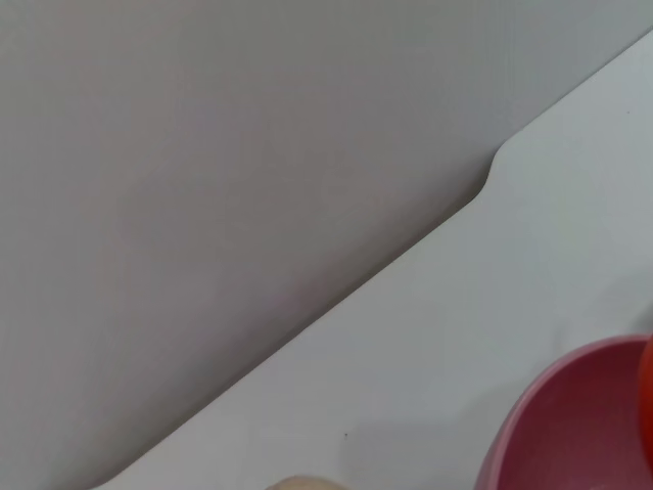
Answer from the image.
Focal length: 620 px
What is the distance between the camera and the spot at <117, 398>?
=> 37.3 cm
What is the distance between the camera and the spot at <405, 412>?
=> 35.4 cm
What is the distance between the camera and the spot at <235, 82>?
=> 30.5 cm
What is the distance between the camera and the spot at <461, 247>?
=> 41.9 cm
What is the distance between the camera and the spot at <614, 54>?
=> 50.4 cm
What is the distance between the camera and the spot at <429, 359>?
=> 37.1 cm
